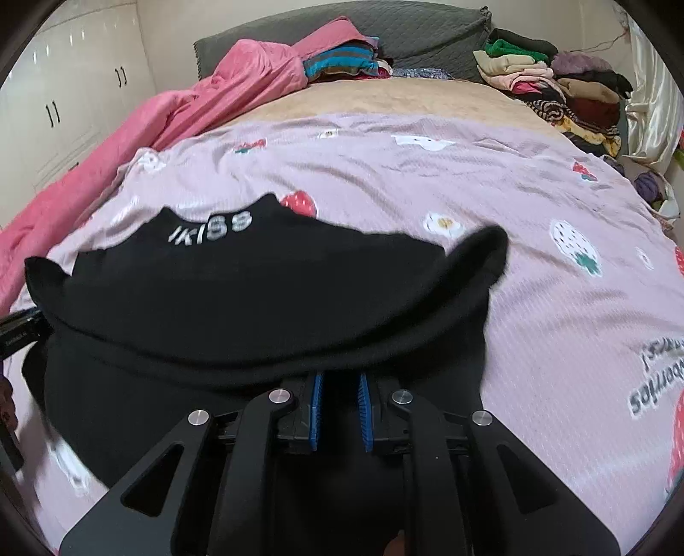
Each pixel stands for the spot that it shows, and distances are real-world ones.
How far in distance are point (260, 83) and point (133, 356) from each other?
110.2 cm

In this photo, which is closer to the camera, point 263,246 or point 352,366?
point 352,366

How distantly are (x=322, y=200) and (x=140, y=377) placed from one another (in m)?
0.214

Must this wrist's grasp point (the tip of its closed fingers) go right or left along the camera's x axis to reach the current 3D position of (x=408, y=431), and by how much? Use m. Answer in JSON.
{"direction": "right", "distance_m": 0.018}

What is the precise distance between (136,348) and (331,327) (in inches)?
5.28

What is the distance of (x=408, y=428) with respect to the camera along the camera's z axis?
0.214 feet

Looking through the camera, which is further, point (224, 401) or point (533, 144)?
point (533, 144)

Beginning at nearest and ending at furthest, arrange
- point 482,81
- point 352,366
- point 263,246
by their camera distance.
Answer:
point 352,366
point 263,246
point 482,81

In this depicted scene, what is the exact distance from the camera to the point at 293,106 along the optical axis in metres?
0.702

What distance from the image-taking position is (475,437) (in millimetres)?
57

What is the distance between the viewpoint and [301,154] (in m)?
0.331

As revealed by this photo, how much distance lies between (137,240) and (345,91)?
0.945 meters

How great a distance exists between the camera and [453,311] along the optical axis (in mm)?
114

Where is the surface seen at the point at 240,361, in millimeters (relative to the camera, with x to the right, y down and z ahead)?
(-50, 41, 123)

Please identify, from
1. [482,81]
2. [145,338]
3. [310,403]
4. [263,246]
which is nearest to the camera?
[310,403]

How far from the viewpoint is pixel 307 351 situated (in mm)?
120

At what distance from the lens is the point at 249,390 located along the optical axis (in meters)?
0.113

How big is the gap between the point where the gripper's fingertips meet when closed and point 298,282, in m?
0.053

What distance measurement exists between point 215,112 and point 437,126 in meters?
0.740

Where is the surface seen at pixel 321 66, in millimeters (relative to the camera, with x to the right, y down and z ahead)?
(-97, -1131, 1040)

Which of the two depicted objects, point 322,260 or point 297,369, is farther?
point 322,260

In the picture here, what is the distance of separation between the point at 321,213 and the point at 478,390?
18.8cm

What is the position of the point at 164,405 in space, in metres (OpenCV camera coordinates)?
(-0.097, 0.069, 0.110)

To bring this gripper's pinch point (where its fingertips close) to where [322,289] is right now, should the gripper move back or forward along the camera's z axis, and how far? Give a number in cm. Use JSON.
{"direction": "forward", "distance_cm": 2.3}

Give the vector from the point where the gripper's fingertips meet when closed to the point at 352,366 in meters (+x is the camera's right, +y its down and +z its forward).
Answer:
(0.004, 0.000, -0.021)

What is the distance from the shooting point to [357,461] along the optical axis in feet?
0.301

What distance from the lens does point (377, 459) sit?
92mm
